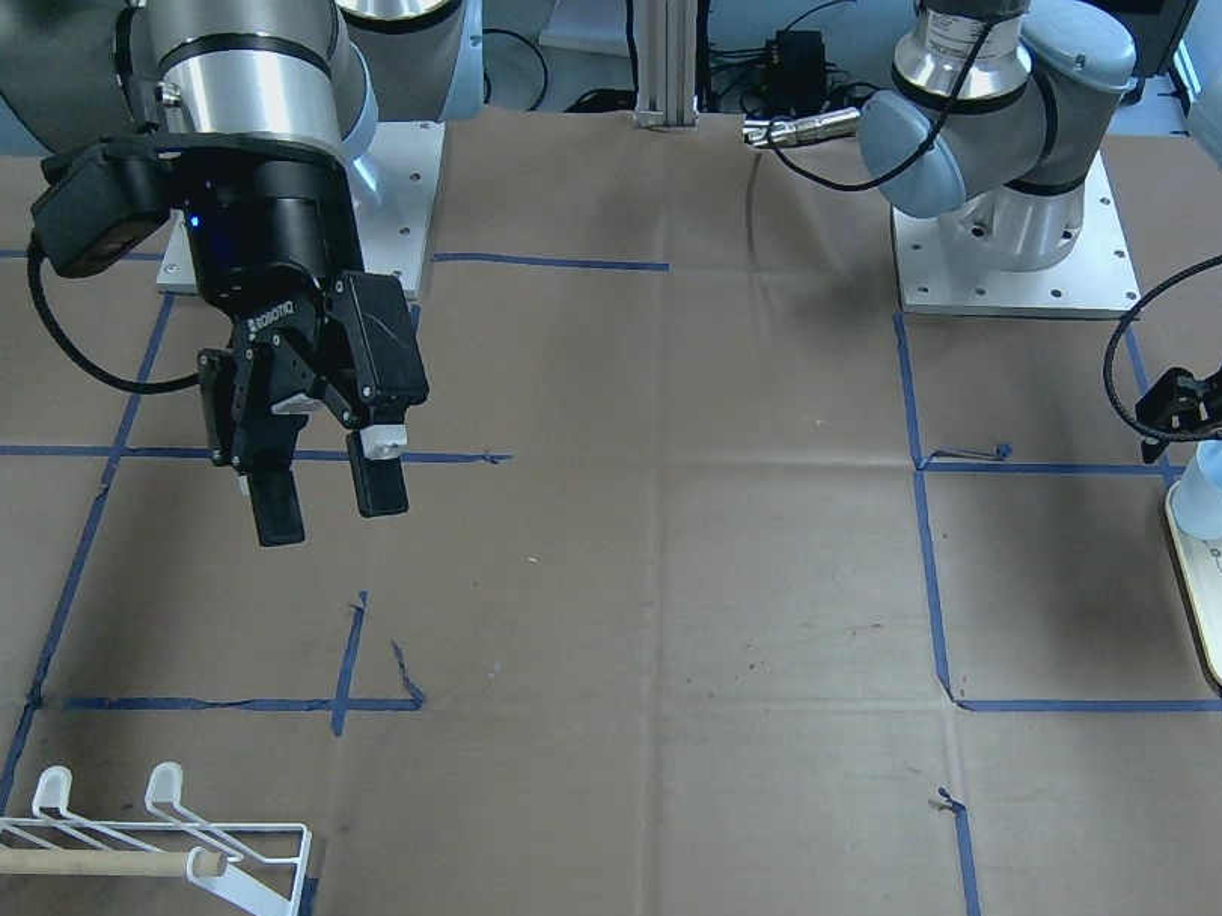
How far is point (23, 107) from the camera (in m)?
0.561
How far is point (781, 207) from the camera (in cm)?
112.5
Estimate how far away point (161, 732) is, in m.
0.828
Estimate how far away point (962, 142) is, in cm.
88.6
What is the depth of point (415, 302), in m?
1.049
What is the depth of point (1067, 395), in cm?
103.6
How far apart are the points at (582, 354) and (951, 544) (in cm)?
40.2
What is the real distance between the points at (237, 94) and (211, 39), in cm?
2.6
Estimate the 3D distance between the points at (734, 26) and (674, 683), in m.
1.961
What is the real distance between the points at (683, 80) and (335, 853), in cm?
85.6
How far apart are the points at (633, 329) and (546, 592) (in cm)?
30.2
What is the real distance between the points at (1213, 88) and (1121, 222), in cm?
48.9
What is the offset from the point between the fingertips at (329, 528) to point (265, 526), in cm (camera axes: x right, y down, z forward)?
-4.0, -0.1, 2.1
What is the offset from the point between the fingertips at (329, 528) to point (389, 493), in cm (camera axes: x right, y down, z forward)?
4.1, -1.5, -3.5
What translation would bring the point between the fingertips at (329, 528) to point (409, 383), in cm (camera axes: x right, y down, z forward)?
5.0, -6.3, -3.8
